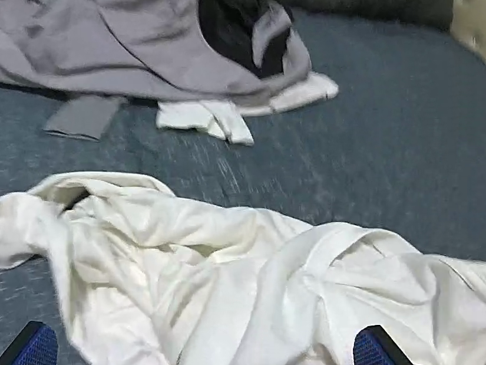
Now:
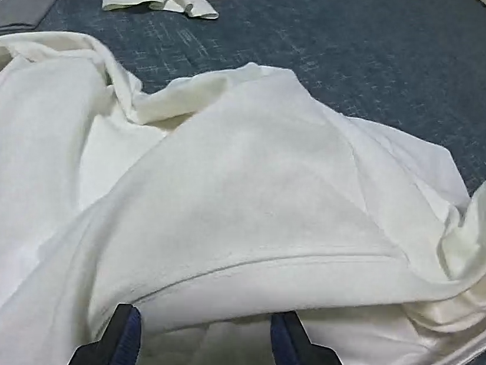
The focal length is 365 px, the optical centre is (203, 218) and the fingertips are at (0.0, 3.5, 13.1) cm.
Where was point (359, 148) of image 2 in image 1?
[327, 296]
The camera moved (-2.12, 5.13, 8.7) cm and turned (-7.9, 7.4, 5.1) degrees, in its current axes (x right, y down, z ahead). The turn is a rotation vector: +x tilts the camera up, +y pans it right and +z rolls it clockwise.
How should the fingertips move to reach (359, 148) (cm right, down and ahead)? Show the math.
Match in image 1: (327, 296)
Lens distortion: too large to triangulate
Depth by eye ≈ 14.7 cm
Right of the camera ≈ 6.8 cm
Down from the camera ≈ -3.0 cm
From the fingertips = (right, down, depth) - fingertips = (6.8, -3.0, 14.7) - (0.0, 3.5, 13.1) = (6.8, -6.5, 1.6) cm
If I closed now, would that point be between the fingertips? no
